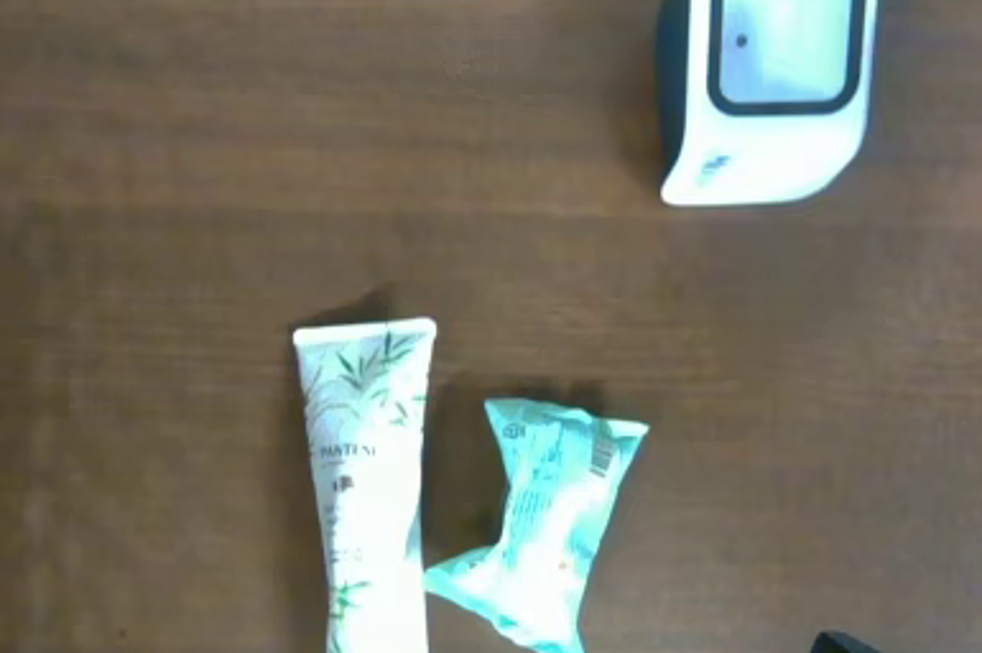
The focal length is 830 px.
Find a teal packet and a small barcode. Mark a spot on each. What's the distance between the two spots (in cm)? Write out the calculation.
Teal packet: at (516, 580), depth ≈ 38.1 cm
Small barcode: at (603, 442), depth ≈ 40.2 cm
Offset across the image ≈ 7.7 cm
Depth offset = 40.2 - 38.1 = 2.1 cm
Straight-line distance = √(offset across the image² + depth offset²) = √(7.7² + 2.1²) = 8.0 cm
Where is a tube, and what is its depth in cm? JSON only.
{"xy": [363, 363], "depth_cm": 41.2}
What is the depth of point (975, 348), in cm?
44.9
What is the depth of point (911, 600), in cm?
43.2
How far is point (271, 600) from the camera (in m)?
0.426
